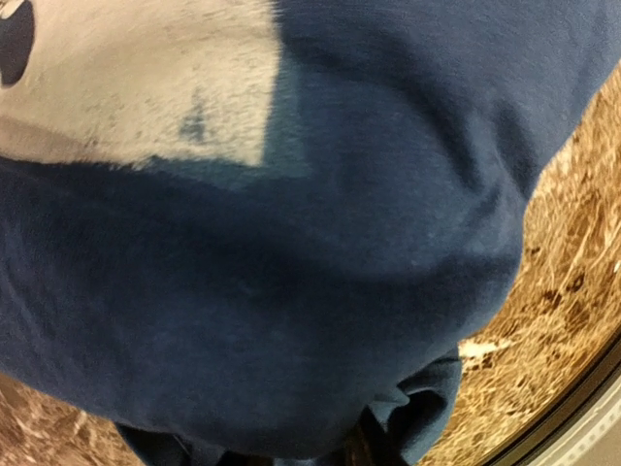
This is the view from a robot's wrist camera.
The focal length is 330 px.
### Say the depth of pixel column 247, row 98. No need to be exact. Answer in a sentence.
Measured from the camera, pixel column 247, row 98 is 3 inches away.

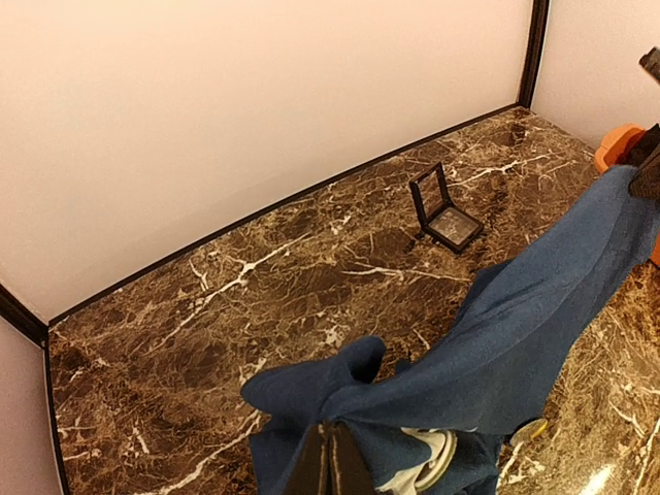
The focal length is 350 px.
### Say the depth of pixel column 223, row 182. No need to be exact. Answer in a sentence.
Measured from the camera, pixel column 223, row 182 is 21 inches away.

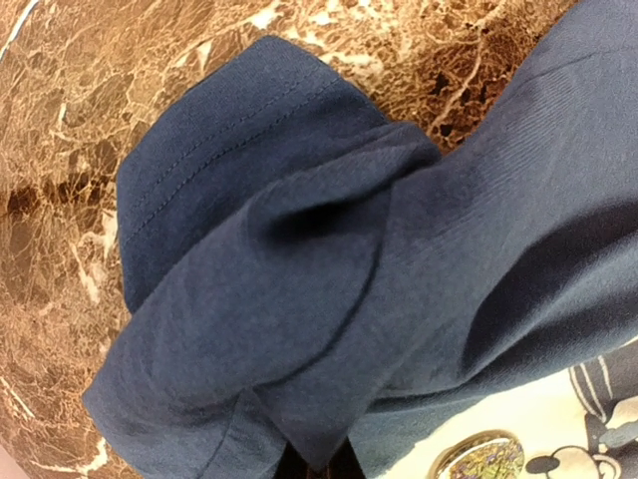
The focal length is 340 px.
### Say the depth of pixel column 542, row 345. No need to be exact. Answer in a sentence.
Measured from the camera, pixel column 542, row 345 is 4 inches away.

